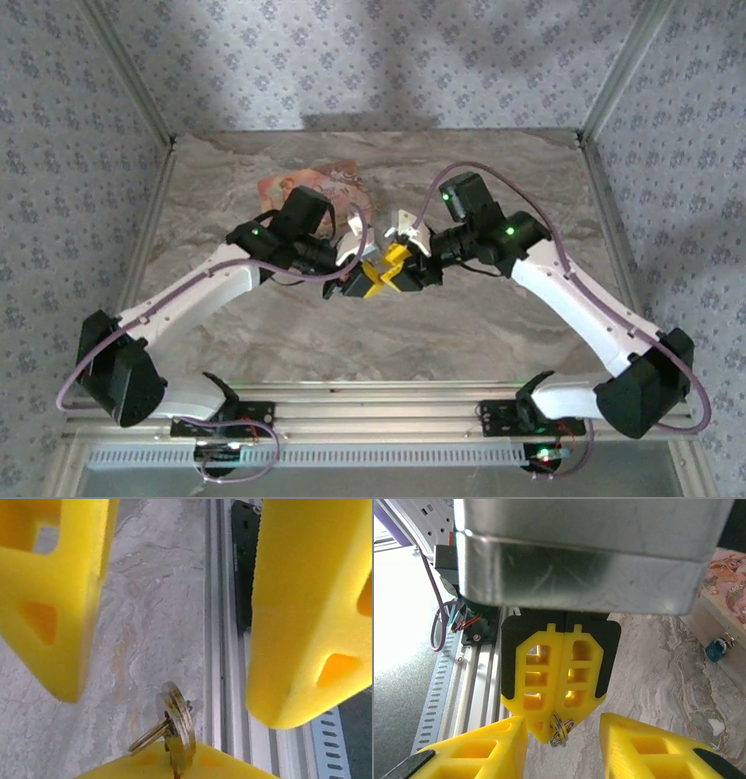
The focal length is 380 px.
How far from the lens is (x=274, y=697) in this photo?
0.214 ft

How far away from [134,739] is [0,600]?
281 millimetres

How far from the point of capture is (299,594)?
0.062 metres

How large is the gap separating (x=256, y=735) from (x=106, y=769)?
0.307 m

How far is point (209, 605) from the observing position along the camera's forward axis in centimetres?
41.5

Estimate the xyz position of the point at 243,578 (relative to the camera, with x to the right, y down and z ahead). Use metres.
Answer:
(0.066, -0.070, 0.446)

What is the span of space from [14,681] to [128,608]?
0.411 ft

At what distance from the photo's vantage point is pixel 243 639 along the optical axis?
41.3 centimetres

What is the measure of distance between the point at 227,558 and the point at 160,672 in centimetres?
18.1

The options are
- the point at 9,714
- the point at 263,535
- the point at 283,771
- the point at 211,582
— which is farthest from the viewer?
the point at 211,582

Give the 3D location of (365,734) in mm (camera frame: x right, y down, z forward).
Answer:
(191, 101, 417)

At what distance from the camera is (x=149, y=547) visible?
1.373ft

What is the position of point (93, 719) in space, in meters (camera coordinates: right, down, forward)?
(-0.075, 0.065, 0.310)

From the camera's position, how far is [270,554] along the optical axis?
7.7 centimetres

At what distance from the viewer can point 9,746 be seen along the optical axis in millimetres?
278

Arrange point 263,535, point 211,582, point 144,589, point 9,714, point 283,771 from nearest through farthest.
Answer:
point 263,535 → point 9,714 → point 283,771 → point 144,589 → point 211,582

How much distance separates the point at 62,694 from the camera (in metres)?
0.060

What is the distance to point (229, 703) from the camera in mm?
369

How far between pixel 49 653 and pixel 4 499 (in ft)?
0.073

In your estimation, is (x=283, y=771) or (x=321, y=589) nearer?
(x=321, y=589)

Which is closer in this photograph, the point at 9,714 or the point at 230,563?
the point at 9,714

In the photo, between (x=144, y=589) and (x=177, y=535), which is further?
(x=177, y=535)

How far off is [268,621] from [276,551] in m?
0.014
